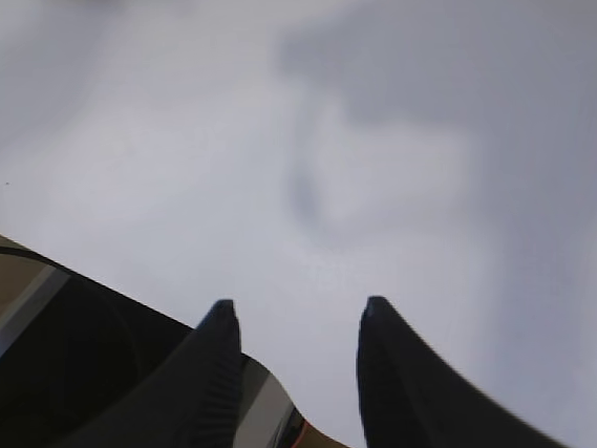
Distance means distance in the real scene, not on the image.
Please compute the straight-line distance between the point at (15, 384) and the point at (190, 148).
39.4 cm
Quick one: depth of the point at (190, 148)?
30.1 cm
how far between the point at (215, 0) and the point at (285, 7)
4.0 cm
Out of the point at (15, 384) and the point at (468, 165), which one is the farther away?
the point at (15, 384)
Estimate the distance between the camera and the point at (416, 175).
28.3 cm
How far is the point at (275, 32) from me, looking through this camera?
27.9 cm
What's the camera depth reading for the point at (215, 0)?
28.1 cm
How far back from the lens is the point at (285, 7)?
27.6 cm
